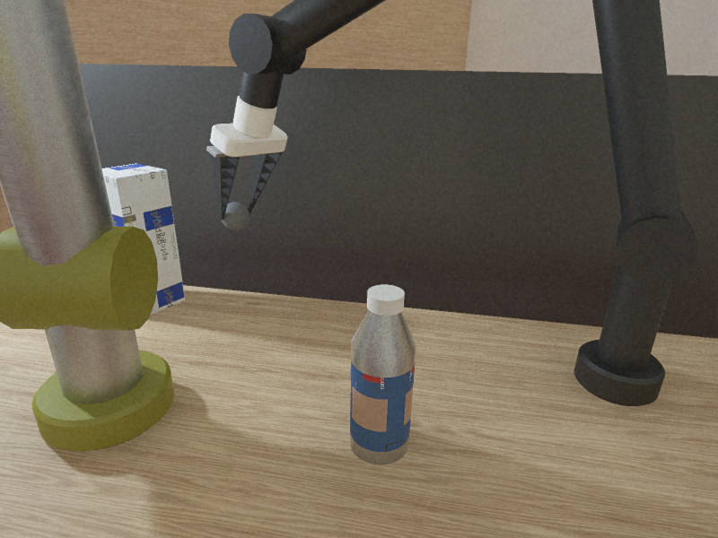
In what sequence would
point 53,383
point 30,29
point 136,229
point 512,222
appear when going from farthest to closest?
point 512,222 → point 53,383 → point 136,229 → point 30,29

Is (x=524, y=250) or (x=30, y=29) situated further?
(x=524, y=250)

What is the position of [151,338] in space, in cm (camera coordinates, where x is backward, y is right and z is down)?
(-60.1, -26.8, 9.0)

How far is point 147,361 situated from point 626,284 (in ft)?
1.64

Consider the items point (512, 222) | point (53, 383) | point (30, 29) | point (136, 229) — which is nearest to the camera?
point (30, 29)

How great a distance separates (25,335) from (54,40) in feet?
1.41

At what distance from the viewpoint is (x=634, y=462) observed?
0.42 metres

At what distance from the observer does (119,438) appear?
42.6 cm

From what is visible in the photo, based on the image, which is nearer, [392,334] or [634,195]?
[392,334]

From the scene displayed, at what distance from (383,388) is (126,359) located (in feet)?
0.81

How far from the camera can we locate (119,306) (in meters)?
0.39

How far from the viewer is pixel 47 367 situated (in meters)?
0.54

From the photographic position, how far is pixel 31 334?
1.988 feet

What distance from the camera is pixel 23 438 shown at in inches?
17.15

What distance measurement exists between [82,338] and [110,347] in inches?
0.99

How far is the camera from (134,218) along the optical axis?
0.60 meters

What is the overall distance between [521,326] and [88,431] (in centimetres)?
52.4

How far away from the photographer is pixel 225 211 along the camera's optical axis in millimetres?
692

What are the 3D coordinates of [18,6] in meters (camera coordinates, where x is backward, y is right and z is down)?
(-0.304, -0.222, -0.171)

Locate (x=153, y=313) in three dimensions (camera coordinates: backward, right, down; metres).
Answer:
(-0.660, -0.290, 0.063)

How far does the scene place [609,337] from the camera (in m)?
0.50

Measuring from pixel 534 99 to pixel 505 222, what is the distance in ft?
0.64

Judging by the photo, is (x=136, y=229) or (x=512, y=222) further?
(x=512, y=222)
